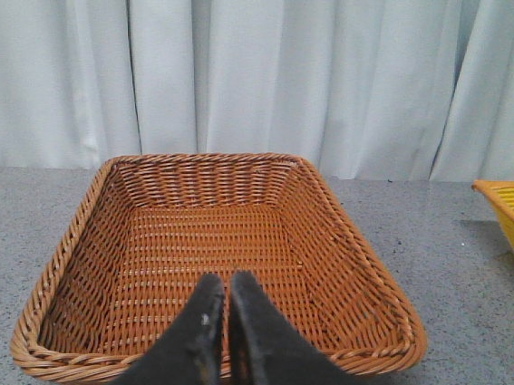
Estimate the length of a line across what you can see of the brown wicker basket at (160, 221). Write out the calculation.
Physical size: about 24.0 cm
Edge pixels: (39, 279), (375, 257)
Apparent size = sqrt((375 - 39)^2 + (279 - 257)^2) = 337 px
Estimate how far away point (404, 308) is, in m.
0.29
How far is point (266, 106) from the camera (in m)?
0.62
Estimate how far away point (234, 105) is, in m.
0.62
